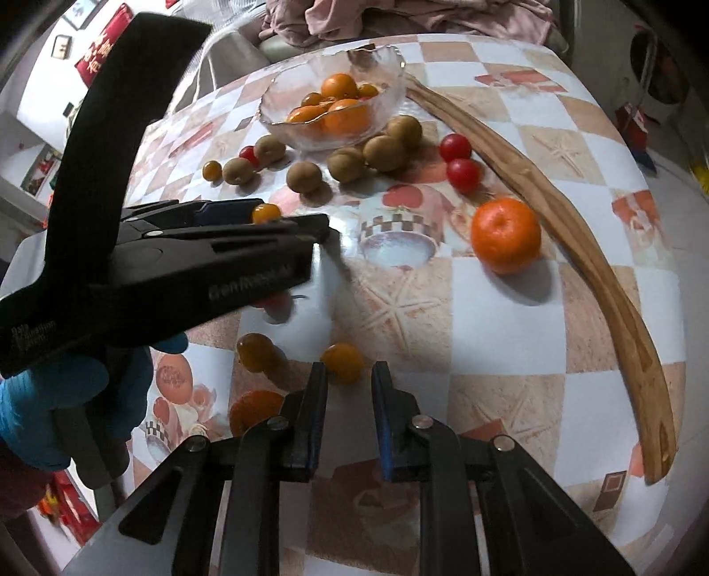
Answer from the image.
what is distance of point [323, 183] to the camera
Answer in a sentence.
Its depth is about 18.5 cm.
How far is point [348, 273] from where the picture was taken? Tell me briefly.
Around 15.8 cm.
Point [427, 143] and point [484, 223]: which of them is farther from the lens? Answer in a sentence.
Point [427, 143], it's more distant.
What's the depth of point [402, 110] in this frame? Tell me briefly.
Close to 18.8 cm.
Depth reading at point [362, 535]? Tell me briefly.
11.0 cm, roughly.
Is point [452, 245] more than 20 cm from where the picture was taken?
no
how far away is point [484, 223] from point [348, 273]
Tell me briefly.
Somewhere around 8.1 cm.
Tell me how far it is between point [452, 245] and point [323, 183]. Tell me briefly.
Estimated: 10.2 cm.
